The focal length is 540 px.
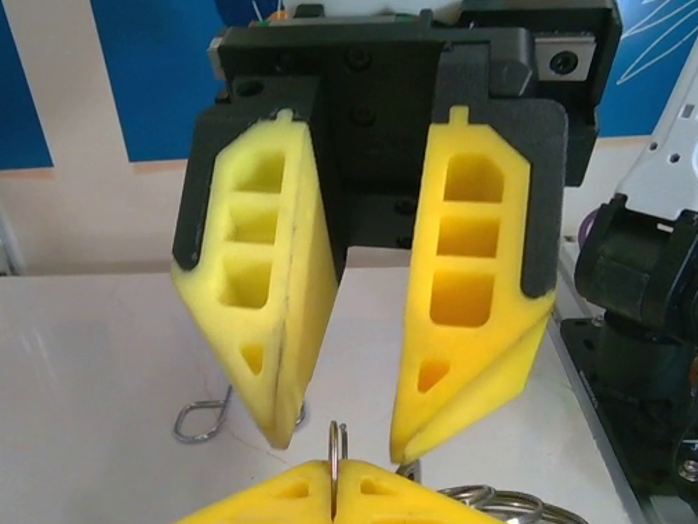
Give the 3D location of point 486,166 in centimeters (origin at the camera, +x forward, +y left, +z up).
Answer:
(10.5, -2.6, 1.8)

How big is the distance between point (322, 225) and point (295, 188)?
0.072 feet

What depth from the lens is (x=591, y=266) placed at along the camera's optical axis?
0.376 meters

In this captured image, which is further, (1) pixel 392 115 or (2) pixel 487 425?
(2) pixel 487 425

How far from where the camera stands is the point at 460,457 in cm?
37.9

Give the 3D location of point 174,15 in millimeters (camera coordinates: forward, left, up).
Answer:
(639, 205, 288)

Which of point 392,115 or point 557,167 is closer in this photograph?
point 557,167

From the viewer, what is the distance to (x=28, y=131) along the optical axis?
0.709m

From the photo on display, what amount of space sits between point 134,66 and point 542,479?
630 mm

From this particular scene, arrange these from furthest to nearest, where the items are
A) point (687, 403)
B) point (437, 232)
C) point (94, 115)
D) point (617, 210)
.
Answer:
point (94, 115), point (687, 403), point (617, 210), point (437, 232)

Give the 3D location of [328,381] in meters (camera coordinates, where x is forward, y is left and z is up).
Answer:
(0.466, 0.018, -0.104)

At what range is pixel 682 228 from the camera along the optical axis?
1.096ft

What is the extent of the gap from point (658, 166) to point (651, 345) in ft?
0.398

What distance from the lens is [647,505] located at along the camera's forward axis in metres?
0.336

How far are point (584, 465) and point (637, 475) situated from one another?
0.032m

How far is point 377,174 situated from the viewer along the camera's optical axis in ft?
0.484

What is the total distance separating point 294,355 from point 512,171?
0.180 ft

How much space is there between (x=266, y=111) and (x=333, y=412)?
13.69 inches

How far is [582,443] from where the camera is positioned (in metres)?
0.384

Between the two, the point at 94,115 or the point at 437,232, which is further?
the point at 94,115

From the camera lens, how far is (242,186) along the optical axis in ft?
0.375

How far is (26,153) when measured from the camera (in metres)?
0.722

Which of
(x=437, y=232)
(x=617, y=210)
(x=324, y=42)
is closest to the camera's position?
(x=437, y=232)
